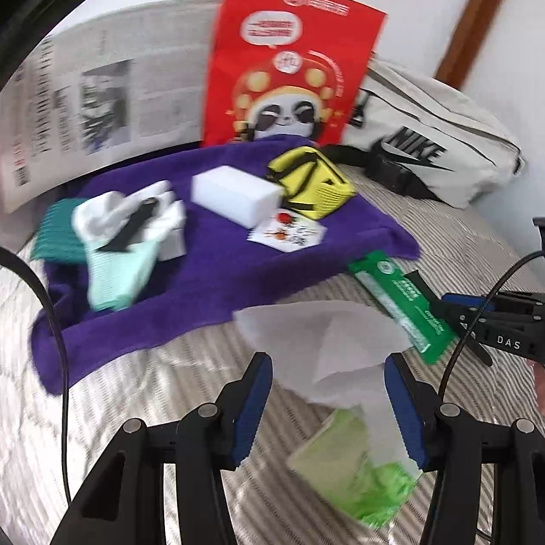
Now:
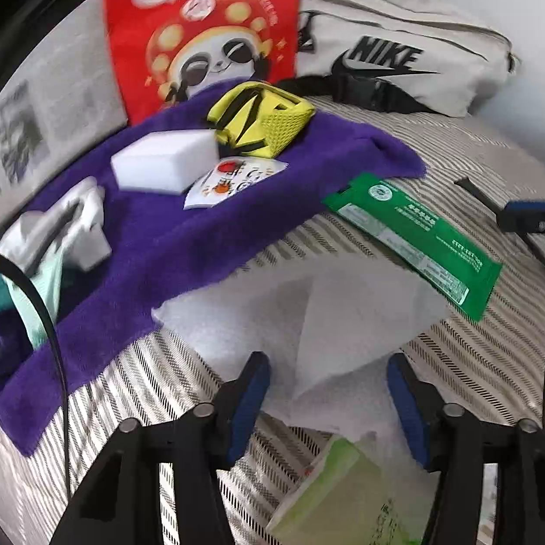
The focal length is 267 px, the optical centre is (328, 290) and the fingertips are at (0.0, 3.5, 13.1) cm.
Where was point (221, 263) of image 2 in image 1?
[278, 292]
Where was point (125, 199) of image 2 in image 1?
[196, 212]
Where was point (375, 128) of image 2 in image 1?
[394, 220]
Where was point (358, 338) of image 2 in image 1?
[356, 354]
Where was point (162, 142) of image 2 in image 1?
[242, 182]
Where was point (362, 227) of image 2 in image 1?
[369, 289]
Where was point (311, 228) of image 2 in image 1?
[335, 282]
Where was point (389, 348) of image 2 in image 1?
[376, 366]
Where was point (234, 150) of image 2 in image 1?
[288, 203]
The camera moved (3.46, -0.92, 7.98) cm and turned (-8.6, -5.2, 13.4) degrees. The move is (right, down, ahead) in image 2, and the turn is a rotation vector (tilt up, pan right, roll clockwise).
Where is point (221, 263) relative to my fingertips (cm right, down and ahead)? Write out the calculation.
Match in image 1: (278, 292)
Lens distortion: too large to triangulate
Depth by eye ~ 13.7 cm
Right of the camera ~ -5.8 cm
Down from the camera ~ -1.5 cm
Offset = (right, down, depth) - fingertips = (-5.8, -1.5, 13.7) - (0.0, 3.5, 13.1) = (-5.8, -5.0, 0.6) cm
Between the fingers? no
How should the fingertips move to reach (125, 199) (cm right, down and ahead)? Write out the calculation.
Match in image 1: (196, 212)
Lens distortion: too large to triangulate
Depth by eye ~ 16.9 cm
Right of the camera ~ -17.4 cm
Down from the camera ~ -7.7 cm
Offset = (right, down, depth) - fingertips = (-17.4, -7.7, 16.9) - (0.0, 3.5, 13.1) = (-17.4, -11.2, 3.8) cm
Between the fingers? no
